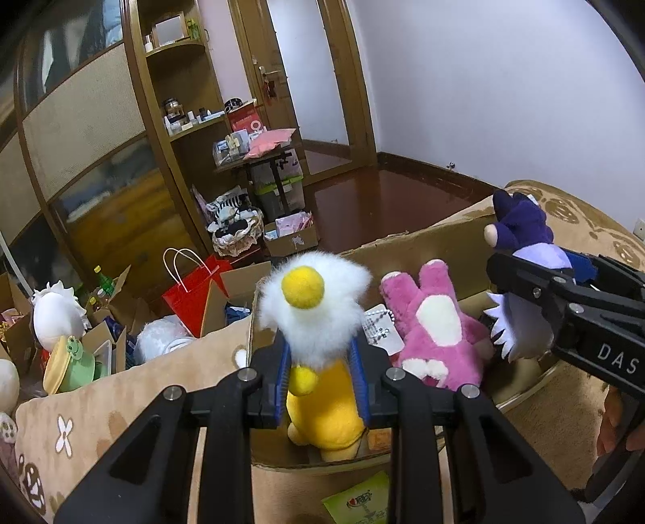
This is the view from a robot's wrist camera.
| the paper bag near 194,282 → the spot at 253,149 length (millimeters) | 561 |
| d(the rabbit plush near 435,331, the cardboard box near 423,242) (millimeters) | 73 |
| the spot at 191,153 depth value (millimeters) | 1048 |
